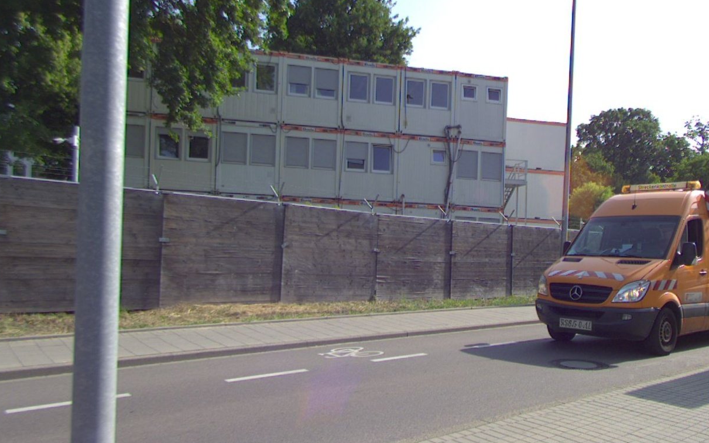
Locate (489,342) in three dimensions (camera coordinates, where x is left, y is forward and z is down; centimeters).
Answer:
(-212, 891, 182)

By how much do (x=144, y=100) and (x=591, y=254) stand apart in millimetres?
8188

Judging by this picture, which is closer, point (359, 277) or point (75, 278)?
point (75, 278)

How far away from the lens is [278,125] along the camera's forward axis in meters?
23.9

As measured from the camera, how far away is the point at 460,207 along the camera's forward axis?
81.7ft

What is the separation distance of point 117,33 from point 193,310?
353 inches

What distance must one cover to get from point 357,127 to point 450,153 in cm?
413

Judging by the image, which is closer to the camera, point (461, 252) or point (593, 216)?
point (593, 216)

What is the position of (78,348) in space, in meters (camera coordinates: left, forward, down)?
(3.53, 7.77, 1.58)

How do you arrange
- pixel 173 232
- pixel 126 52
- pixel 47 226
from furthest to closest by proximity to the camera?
pixel 173 232, pixel 47 226, pixel 126 52

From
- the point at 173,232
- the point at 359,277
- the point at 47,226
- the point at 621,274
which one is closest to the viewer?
the point at 621,274

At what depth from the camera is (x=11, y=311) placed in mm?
9555

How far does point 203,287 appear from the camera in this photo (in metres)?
11.3

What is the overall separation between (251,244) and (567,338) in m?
6.30

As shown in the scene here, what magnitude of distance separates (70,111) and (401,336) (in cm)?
2412

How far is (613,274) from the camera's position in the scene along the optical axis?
8166 millimetres

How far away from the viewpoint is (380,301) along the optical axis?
13260mm

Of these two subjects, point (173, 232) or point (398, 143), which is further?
point (398, 143)

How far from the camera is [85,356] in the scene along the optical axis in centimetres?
727

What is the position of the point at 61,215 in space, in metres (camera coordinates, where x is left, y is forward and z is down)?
(4.74, 9.98, -0.09)

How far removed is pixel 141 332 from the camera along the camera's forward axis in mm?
8797

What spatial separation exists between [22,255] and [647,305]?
951 cm

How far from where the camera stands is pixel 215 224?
11.4m
